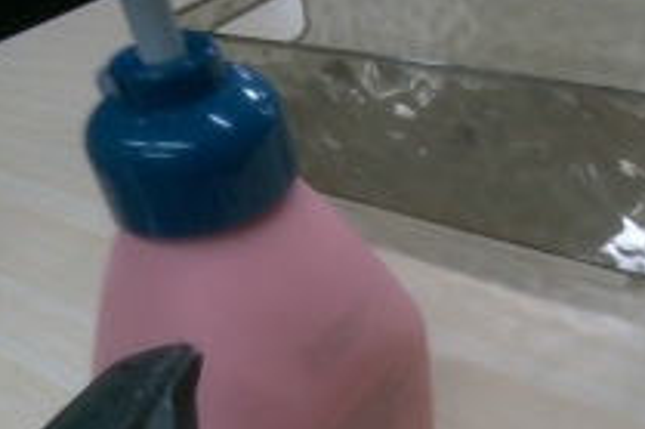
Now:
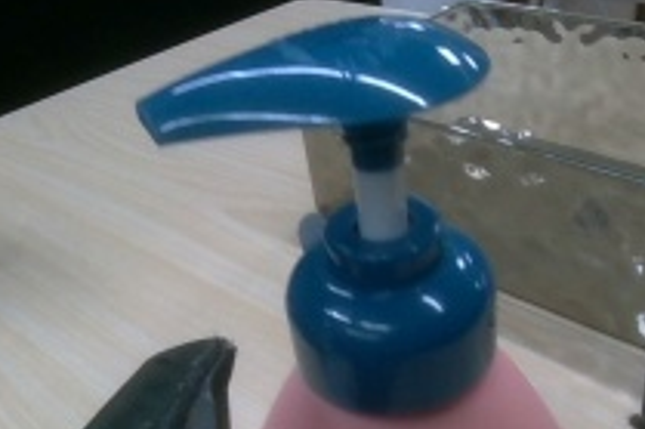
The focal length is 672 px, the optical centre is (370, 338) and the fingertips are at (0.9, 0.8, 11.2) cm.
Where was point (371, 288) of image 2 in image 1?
[158, 110]
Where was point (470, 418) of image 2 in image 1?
[277, 241]
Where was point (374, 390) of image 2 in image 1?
[176, 212]
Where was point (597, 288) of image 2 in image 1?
[463, 190]
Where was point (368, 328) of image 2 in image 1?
[161, 147]
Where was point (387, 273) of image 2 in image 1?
[167, 91]
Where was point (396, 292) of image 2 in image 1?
[182, 112]
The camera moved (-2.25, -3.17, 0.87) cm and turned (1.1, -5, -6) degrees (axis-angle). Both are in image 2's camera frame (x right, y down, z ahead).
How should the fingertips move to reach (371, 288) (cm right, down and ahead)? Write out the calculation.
Same point in image 1: (158, 110)
Lens distortion: small
Corrected for the turn = (158, 110) rotated by (-1.1, 5, 6) degrees = (245, 112)
Disparity in y = 112 − 288 = -176 px
Pixels from centre = 112 − 338 = -226 px
Depth = (focal length × move down − pixels from centre × move ahead) / disparity = (672 × (-3.17) − (-226) × 0.87) / (-176) = (-2130.24 − (-196.62)) / (-176) = -1933.62 / (-176) = 11.0 cm
Right of the camera = (x − centre x) × depth / focal length = (371 − 370) × 11.0 / 672 = 0.0 cm
Down from the camera = (y − centre y) × depth / focal length = (288 − 338) × 11.0 / 672 = -0.8 cm
From the fingertips = (right, down, depth) − fingertips = (0.0, -0.8, 11.0) − (0.9, 0.8, 11.2) = (-0.9, -1.6, -0.2) cm
Between the fingers? maybe
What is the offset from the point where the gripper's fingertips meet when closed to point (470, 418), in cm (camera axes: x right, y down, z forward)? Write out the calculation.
Same point in image 1: (277, 241)
Lens distortion: small
Corrected for the turn = (277, 241) rotated by (-1.1, 5, 6) degrees = (346, 249)
Disparity in y = 249 − 418 = -169 px
Pixels from centre = 249 − 338 = -89 px
Depth = (focal length × move down − pixels from centre × move ahead) / disparity = (672 × (-3.17) − (-89) × 0.87) / (-169) = (-2130.24 − (-77.43)) / (-169) = -2052.81 / (-169) = 12.1 cm
Right of the camera = (x − centre x) × depth / focal length = (470 − 370) × 12.1 / 672 = 1.8 cm
Down from the camera = (y − centre y) × depth / focal length = (418 − 338) × 12.1 / 672 = 1.4 cm
From the fingertips = (right, down, depth) − fingertips = (1.8, 1.4, 12.1) − (0.9, 0.8, 11.2) = (0.9, 0.6, 0.9) cm
Between the fingers? maybe
